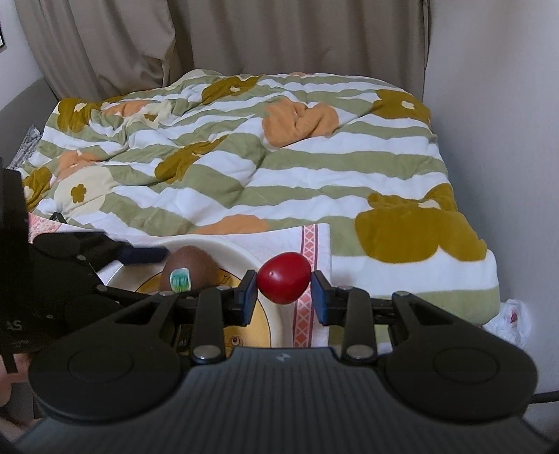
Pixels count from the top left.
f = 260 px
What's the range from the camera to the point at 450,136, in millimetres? 764
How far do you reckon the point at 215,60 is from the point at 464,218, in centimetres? 123.4
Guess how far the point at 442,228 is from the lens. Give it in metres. 0.343
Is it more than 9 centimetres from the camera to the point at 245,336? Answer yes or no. Yes.
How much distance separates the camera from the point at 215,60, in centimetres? 109.3
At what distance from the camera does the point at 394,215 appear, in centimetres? 39.6
